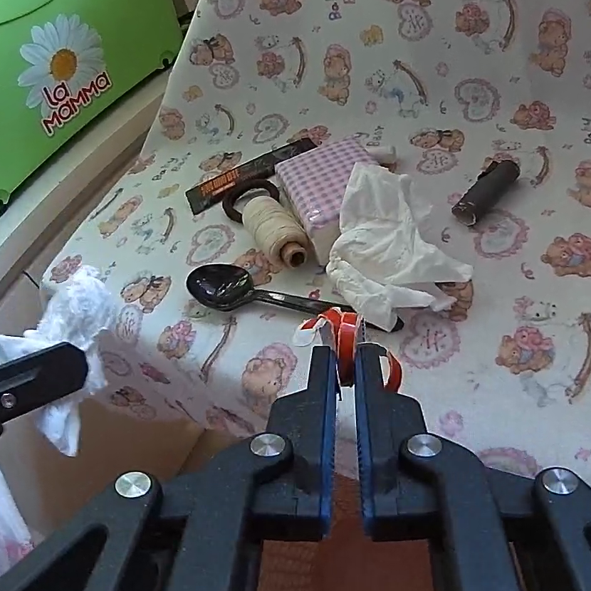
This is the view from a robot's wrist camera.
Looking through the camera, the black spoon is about 21.8 cm away.
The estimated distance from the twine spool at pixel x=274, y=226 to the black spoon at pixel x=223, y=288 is 4.1 cm.
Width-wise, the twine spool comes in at 2.5 cm.
